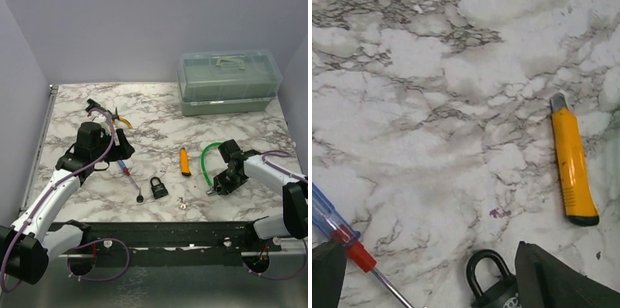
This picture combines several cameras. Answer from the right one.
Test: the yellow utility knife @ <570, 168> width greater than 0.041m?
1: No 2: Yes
1
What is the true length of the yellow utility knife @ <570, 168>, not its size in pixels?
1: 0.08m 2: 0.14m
2
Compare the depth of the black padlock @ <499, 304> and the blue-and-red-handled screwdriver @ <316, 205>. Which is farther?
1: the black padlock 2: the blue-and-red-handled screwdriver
1
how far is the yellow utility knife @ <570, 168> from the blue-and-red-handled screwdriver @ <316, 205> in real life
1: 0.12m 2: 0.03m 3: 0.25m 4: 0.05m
3
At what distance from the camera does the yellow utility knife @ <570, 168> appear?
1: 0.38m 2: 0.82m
1
